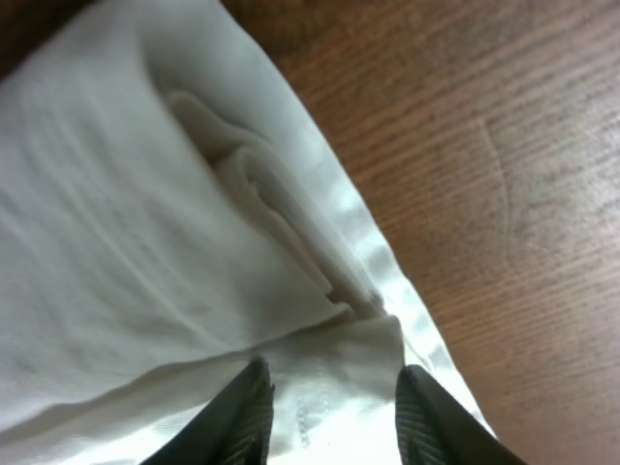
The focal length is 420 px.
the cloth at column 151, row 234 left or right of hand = left
